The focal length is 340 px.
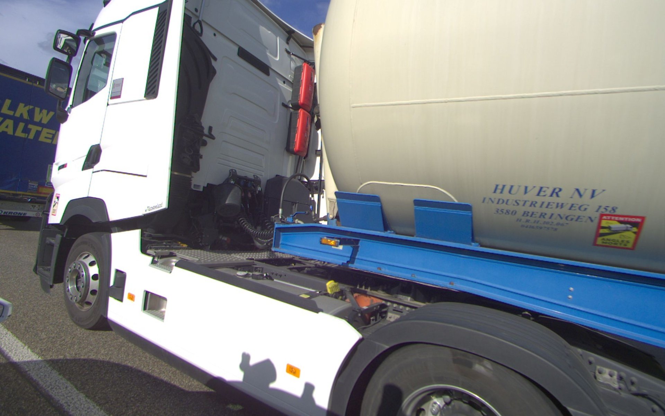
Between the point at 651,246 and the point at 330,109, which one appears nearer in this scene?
the point at 651,246

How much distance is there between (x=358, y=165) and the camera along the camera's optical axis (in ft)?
7.18

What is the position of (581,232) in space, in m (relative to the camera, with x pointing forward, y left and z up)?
(1.77, -1.28, -0.08)

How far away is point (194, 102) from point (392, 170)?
225 centimetres

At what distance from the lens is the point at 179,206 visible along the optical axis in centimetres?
316

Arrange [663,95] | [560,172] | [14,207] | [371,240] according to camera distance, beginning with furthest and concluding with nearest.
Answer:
[14,207]
[371,240]
[560,172]
[663,95]

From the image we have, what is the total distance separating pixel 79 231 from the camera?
3.97m

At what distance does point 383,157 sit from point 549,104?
2.86 ft

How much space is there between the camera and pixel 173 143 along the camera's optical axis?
9.21 ft

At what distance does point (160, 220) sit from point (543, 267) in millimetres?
3087

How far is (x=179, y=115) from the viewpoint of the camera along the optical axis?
2815 mm

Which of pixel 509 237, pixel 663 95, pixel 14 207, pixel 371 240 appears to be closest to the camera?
pixel 663 95

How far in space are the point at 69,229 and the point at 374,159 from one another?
3.63 metres

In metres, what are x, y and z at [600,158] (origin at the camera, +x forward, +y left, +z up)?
(1.53, -1.19, 0.25)

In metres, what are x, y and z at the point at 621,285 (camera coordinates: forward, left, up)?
(1.75, -1.47, -0.33)

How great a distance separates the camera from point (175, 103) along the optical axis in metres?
2.83

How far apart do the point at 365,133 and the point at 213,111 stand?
227 centimetres

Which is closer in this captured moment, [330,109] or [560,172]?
[560,172]

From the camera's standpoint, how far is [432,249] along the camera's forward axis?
2257mm

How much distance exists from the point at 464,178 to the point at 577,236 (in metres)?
0.64

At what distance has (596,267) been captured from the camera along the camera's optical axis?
1.76m

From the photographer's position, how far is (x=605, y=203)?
1600 mm

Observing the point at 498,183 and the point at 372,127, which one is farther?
the point at 372,127
